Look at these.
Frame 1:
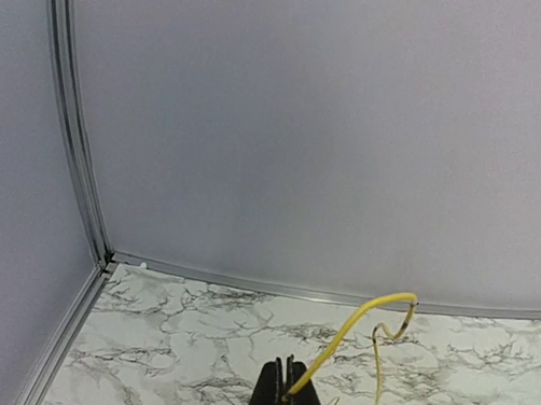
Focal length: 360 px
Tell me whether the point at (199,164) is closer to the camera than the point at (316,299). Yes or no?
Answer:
Yes.
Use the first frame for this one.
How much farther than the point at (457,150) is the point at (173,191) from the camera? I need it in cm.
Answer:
12.0 cm.
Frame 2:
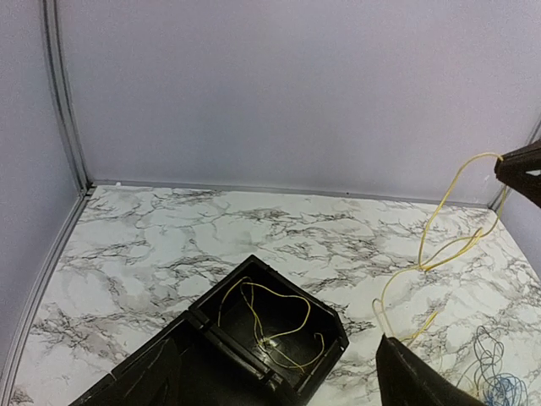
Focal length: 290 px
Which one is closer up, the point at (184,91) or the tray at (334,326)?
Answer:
The tray at (334,326).
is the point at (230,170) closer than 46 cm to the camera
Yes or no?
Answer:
No.
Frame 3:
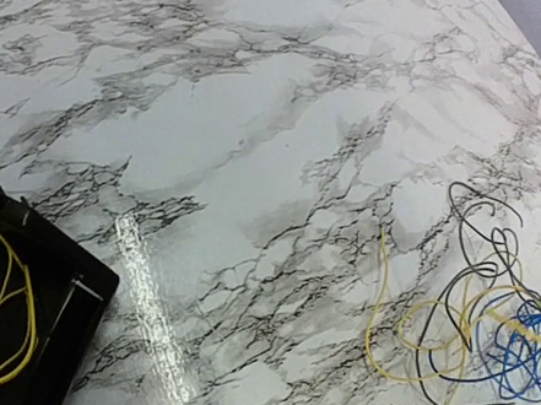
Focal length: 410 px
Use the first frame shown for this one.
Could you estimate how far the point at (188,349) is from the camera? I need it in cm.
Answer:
54.5 cm.
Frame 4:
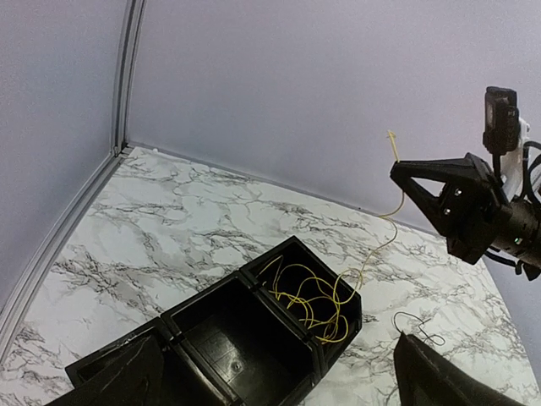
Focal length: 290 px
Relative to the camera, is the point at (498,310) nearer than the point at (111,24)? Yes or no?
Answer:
No.
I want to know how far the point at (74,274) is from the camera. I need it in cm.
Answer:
33.7 cm.
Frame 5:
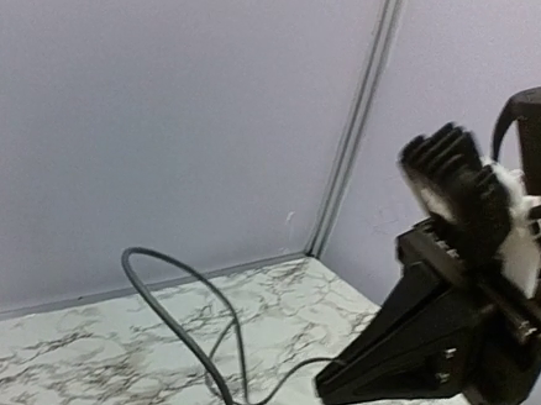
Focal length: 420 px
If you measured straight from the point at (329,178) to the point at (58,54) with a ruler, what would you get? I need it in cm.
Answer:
61.2 cm.
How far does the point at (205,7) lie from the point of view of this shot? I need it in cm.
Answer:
54.7 cm.
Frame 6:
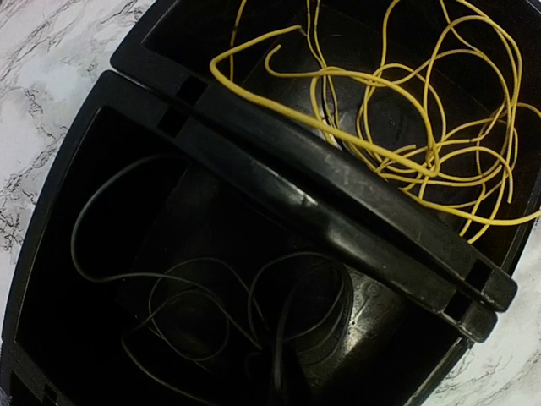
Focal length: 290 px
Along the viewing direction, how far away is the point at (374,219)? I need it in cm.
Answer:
6.3 cm.
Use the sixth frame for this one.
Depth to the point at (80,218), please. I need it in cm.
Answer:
8.5 cm.
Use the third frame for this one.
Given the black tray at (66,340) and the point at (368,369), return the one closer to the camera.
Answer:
The black tray at (66,340).
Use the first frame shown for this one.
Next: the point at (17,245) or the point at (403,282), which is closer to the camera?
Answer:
The point at (17,245).
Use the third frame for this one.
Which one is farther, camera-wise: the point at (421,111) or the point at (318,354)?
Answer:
The point at (421,111).
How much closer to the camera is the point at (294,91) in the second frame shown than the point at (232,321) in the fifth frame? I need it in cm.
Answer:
13.2 cm.
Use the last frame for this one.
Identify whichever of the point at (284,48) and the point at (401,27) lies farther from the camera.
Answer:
The point at (284,48).
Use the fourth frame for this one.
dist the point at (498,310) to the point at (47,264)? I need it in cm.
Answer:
105.6 cm.
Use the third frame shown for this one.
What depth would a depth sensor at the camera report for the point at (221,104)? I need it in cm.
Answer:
29.4 cm.
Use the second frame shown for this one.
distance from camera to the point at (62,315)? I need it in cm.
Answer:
33.9 cm.
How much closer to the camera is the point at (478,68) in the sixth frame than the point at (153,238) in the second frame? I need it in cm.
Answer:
37.9 cm.
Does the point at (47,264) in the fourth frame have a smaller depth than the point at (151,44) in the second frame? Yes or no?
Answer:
Yes.
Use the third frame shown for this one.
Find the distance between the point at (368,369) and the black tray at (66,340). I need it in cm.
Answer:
18.4 cm.
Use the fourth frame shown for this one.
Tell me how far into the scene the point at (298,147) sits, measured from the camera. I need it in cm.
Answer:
64.7 cm.
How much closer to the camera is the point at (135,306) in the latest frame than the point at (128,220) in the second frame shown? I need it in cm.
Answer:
36.3 cm.
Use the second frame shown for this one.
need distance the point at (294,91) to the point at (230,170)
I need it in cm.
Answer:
22.3 cm.
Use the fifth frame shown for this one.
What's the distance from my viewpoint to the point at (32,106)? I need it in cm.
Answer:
45.0 cm.
